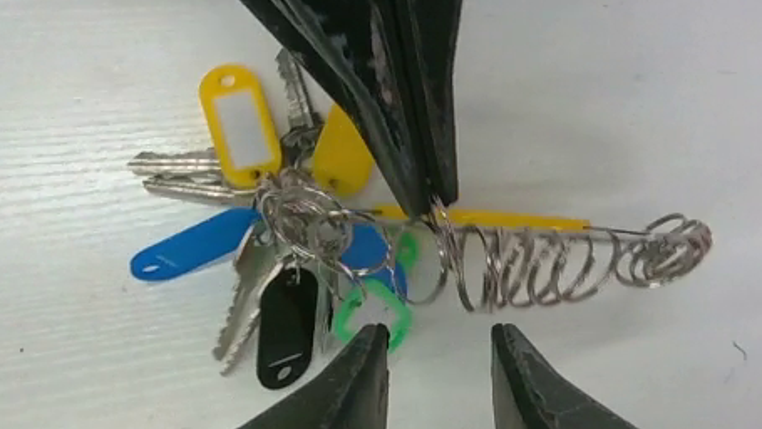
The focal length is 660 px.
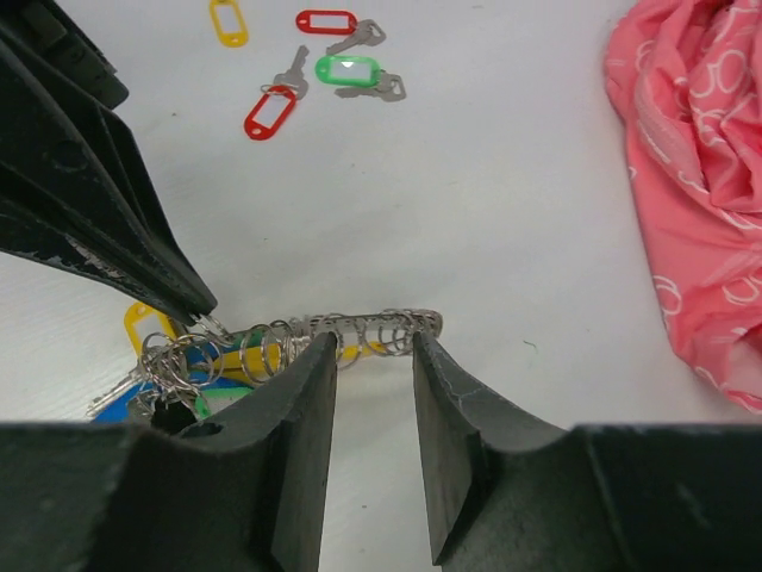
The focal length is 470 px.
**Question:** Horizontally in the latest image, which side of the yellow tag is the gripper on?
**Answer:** Right

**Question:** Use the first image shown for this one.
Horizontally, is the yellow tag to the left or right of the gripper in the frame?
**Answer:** Left

